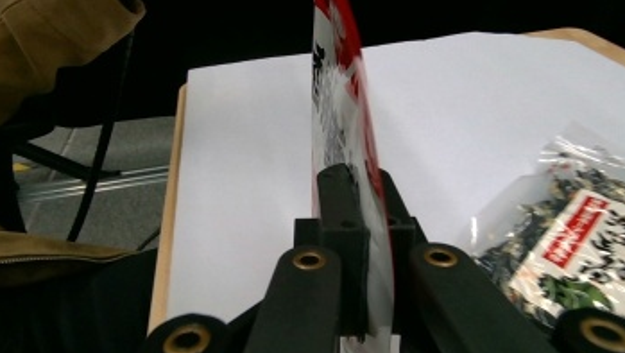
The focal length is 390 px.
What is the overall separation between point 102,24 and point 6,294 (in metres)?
0.24

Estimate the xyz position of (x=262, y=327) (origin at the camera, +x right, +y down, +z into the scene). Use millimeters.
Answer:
(-7, 21, 55)

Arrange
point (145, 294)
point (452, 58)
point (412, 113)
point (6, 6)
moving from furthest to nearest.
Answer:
point (452, 58) > point (412, 113) > point (145, 294) > point (6, 6)

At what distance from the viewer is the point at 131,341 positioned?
324mm

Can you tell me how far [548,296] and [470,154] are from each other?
0.495ft

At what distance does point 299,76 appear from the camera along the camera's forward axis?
0.47 meters

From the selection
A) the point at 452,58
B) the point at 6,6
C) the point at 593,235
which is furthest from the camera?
the point at 452,58

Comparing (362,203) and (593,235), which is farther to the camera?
(593,235)

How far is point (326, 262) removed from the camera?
69 mm

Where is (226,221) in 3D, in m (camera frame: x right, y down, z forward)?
(-0.066, 0.034, 0.300)

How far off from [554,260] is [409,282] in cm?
21.0

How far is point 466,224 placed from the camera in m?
0.28

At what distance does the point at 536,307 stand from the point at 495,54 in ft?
1.21

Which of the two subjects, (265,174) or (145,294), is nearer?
(265,174)

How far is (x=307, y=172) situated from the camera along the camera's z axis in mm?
335

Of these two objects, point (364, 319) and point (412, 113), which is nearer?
point (364, 319)

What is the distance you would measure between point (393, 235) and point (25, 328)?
35.8 centimetres

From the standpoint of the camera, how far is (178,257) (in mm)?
277

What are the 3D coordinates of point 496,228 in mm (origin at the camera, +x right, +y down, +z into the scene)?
(123, 34, 257)

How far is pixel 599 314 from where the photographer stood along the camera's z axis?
0.06 m

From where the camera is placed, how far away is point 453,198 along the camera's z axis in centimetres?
30.3

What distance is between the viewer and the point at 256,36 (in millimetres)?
1126

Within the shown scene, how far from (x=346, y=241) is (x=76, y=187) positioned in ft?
4.92
